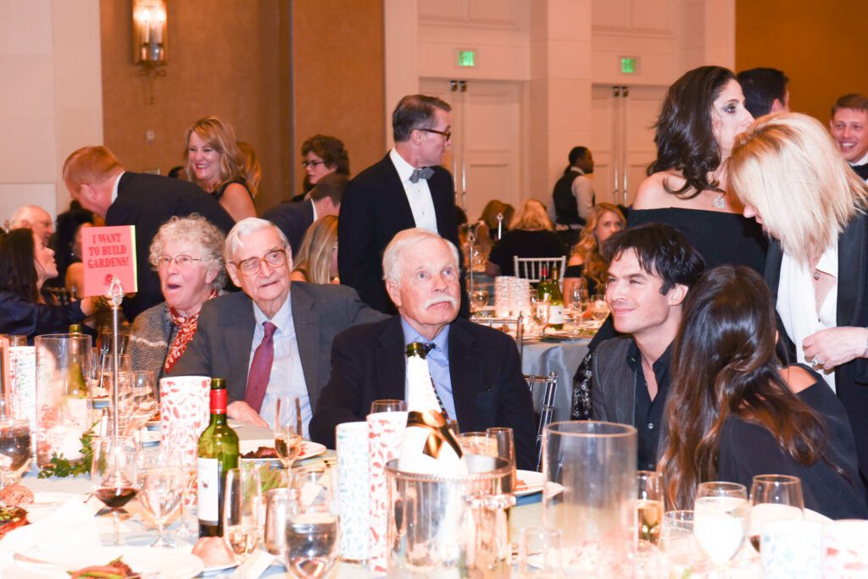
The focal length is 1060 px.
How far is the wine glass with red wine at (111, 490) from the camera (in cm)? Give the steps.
Opposite edges: (116, 436), (116, 544)
Physical span ≈ 20.2 cm
Span in pixels = 544 − 436 = 108 px
Distance from the camera = focal length × physical span / span in pixels = 1060 × 20.2 / 108 = 198.3 cm
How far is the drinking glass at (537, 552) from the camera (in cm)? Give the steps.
Opposite edges: (540, 526), (539, 578)
Physical span ≈ 7.0 cm
Span in pixels = √((540 − 539)² + (578 − 526)²) = 52 px
Distance from the camera = focal length × physical span / span in pixels = 1060 × 7.0 / 52 = 142.7 cm
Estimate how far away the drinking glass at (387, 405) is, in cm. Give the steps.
Opposite edges: (370, 406), (406, 405)
Physical span ≈ 6.6 cm
Span in pixels = √((406 − 370)² + (406 − 405)²) = 36 px
Distance from the camera = focal length × physical span / span in pixels = 1060 × 6.6 / 36 = 194.3 cm
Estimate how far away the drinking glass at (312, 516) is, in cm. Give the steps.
Opposite edges: (312, 469), (312, 578)
Physical span ≈ 16.0 cm
Span in pixels = 578 − 469 = 109 px
Distance from the camera = focal length × physical span / span in pixels = 1060 × 16.0 / 109 = 155.6 cm
